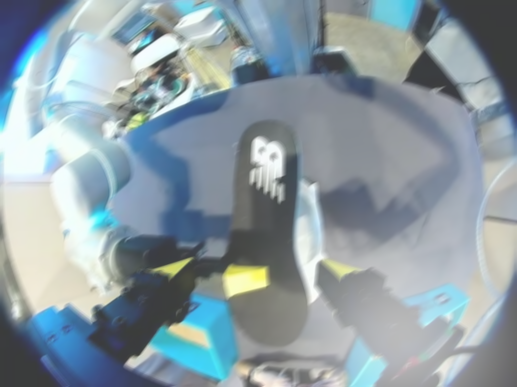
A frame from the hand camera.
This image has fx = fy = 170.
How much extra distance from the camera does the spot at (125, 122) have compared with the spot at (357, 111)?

0.774 m

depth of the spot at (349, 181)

0.351 m

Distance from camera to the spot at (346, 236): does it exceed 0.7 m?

nope

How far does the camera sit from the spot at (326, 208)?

0.368 m

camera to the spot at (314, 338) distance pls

0.366 m

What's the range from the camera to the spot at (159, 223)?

0.514 m

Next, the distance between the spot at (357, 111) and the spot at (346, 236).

0.312 m

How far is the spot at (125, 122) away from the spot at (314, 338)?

1.932 m

